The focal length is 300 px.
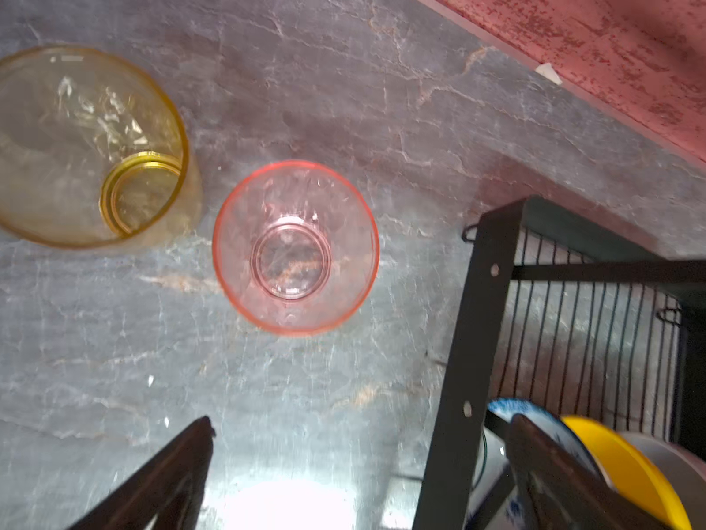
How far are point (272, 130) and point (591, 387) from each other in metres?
0.39

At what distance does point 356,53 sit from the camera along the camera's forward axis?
267mm

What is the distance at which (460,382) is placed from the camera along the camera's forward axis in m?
0.22

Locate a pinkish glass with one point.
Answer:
(297, 247)

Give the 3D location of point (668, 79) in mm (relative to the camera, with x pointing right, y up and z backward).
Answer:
(348, 191, -319)

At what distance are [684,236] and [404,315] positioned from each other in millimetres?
393

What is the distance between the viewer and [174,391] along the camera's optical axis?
0.21 meters

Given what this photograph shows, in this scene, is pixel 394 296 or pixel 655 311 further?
pixel 655 311

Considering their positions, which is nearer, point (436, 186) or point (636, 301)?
point (436, 186)

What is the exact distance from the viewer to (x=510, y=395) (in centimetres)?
28.1

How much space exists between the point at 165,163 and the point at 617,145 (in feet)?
1.55

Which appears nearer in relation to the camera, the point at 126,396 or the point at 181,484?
the point at 181,484

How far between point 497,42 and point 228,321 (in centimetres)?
36.7

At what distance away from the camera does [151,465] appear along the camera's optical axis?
0.07 m

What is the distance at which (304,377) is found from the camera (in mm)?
236

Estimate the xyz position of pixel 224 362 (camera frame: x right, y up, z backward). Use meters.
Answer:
(-0.094, -0.067, -0.222)

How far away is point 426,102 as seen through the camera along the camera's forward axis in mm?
282

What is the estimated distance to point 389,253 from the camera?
0.860 ft

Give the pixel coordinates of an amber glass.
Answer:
(69,147)
